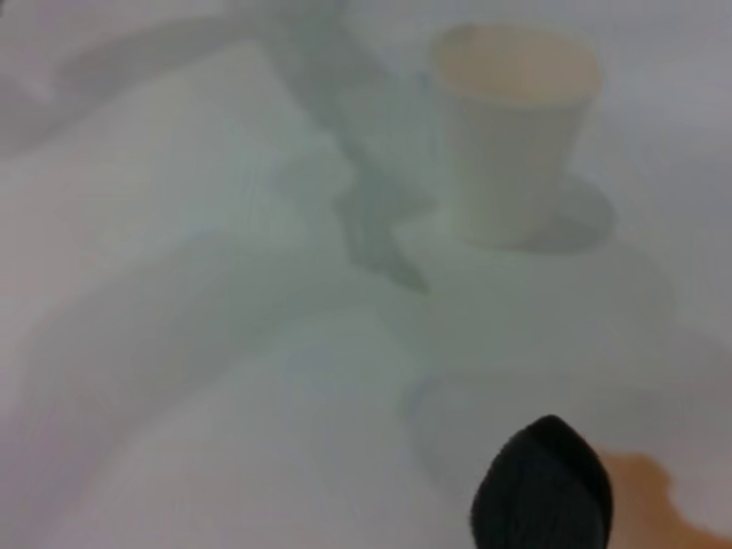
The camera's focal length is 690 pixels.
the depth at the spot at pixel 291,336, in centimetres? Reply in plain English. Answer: The spot at pixel 291,336 sits 29.7cm from the camera.
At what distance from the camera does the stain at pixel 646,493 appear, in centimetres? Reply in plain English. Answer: The depth of the stain at pixel 646,493 is 24.7cm.
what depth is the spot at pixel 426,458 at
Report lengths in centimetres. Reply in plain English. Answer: From the lens, the spot at pixel 426,458 is about 25.7cm away.
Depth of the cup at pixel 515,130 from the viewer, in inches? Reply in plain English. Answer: The range from the camera to the cup at pixel 515,130 is 11.3in.
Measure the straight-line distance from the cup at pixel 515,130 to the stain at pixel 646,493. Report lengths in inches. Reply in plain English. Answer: The 3D distance between the cup at pixel 515,130 and the stain at pixel 646,493 comes to 5.8in.
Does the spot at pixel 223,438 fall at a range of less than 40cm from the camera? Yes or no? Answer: Yes
